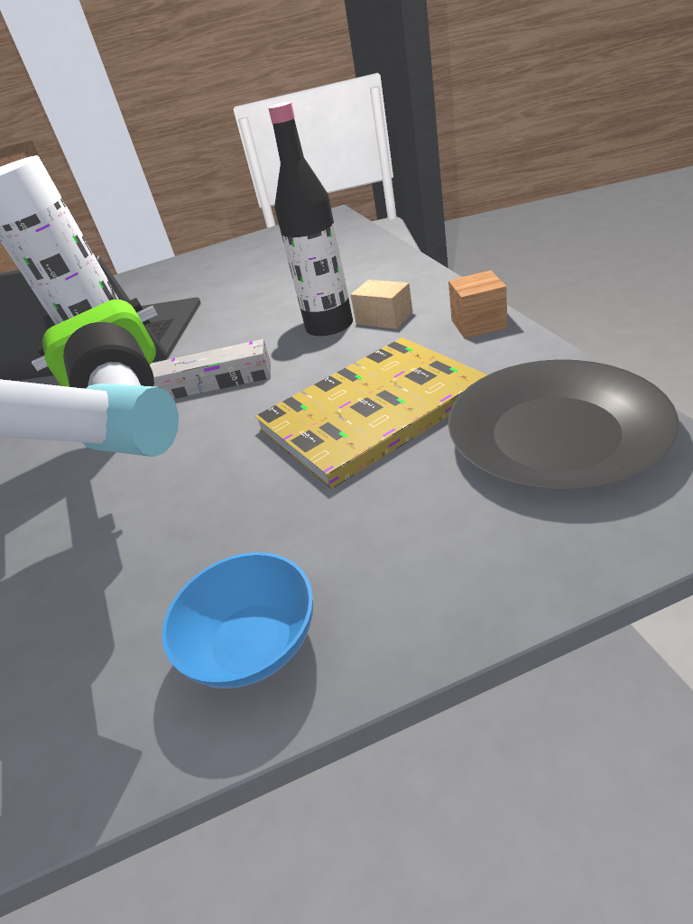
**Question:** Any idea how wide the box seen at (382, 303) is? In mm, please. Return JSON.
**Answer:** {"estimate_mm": 88}

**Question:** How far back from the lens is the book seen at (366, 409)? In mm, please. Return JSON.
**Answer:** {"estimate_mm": 681}

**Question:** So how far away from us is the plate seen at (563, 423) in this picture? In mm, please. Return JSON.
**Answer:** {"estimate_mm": 620}

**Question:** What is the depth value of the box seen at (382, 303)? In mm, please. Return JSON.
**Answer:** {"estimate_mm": 848}

